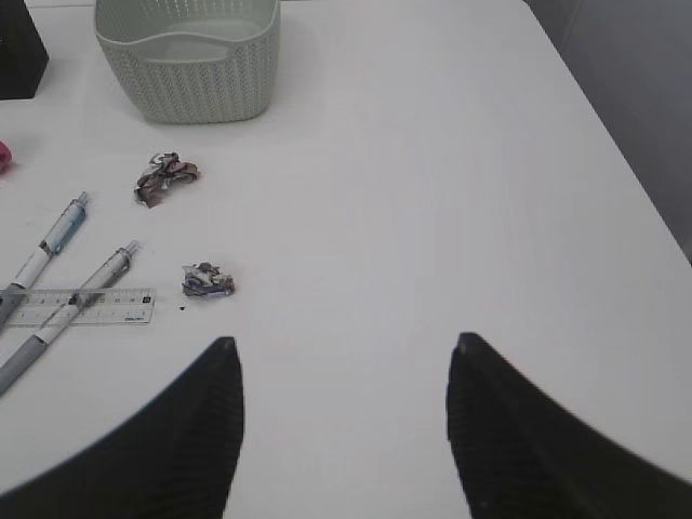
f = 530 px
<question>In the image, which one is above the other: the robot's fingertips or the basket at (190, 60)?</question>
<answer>The basket at (190, 60).</answer>
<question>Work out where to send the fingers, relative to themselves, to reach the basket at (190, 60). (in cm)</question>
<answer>11.7 left; 2.6 up; 36.0 forward</answer>
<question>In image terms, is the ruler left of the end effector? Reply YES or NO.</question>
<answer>YES.</answer>
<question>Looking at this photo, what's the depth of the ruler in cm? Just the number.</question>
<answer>37.7</answer>
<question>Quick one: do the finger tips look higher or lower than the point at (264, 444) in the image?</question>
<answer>Higher.</answer>
